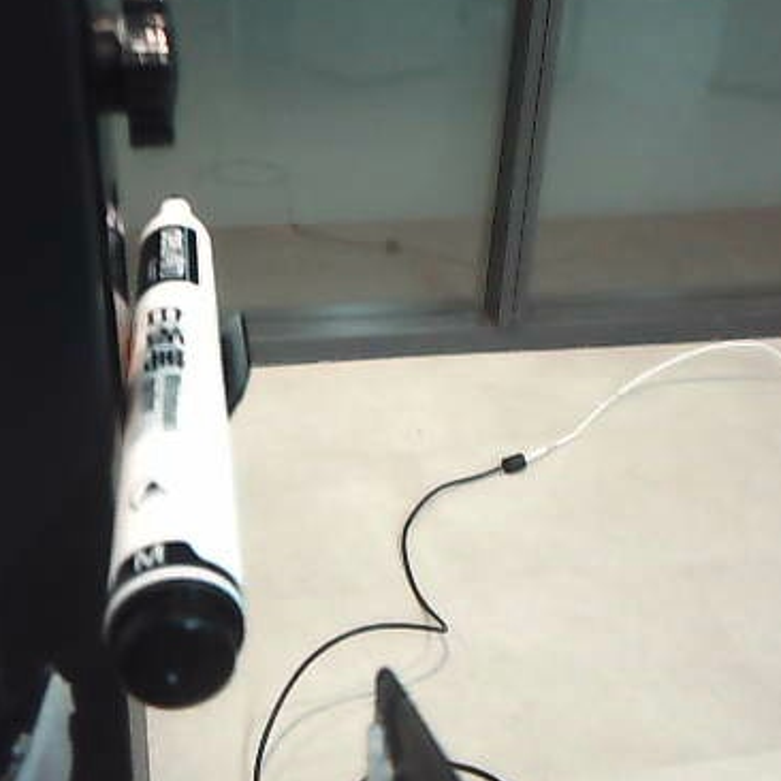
<question>The marker pen at pixel (x=169, y=449) closer than 4 in to the fingertips? Write 1 for yes and 0 for no.</question>
<answer>1</answer>
